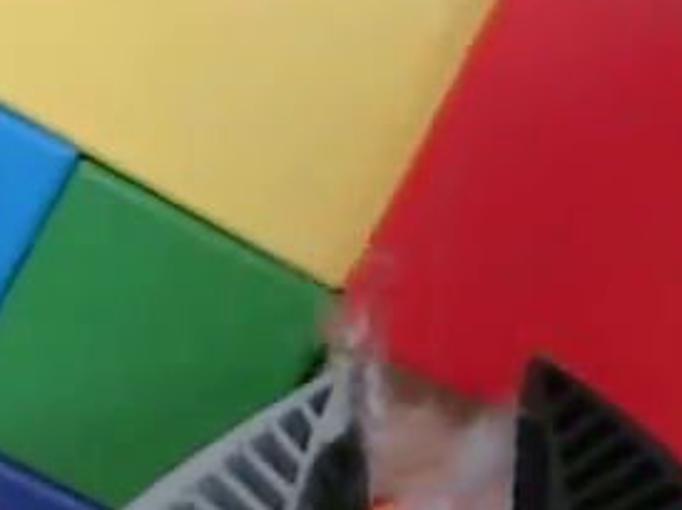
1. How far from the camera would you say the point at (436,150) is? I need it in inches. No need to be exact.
5 inches
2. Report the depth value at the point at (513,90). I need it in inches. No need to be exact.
5 inches
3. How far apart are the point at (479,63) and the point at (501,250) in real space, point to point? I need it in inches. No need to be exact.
1 inch
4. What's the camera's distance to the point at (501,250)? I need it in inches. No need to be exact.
5 inches
